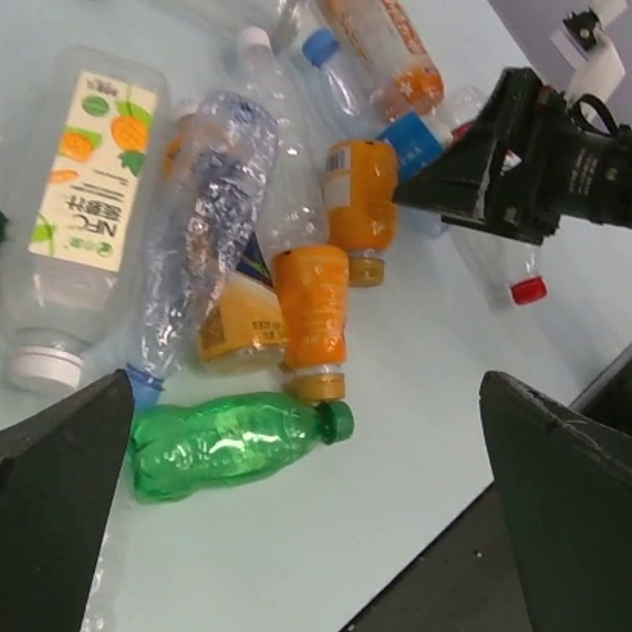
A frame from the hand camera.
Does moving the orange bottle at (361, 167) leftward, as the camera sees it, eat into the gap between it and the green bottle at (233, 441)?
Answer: yes
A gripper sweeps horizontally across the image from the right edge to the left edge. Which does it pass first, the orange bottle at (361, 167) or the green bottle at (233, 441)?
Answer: the orange bottle
